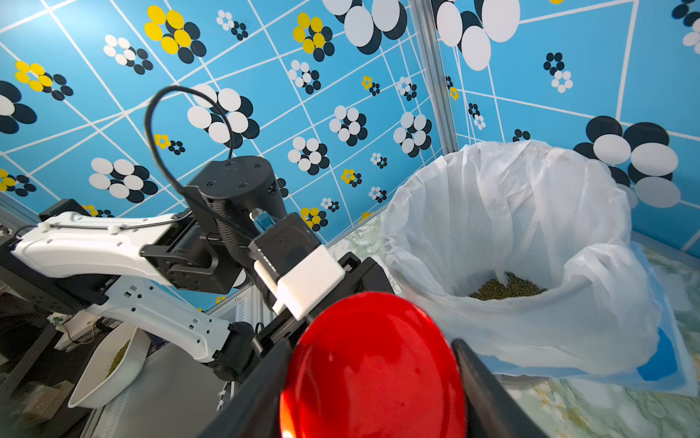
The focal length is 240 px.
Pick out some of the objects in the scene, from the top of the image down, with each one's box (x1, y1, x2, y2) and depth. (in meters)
1. white plastic bag: [381, 141, 661, 374], 0.304 m
2. white plastic container: [68, 323, 150, 408], 0.645 m

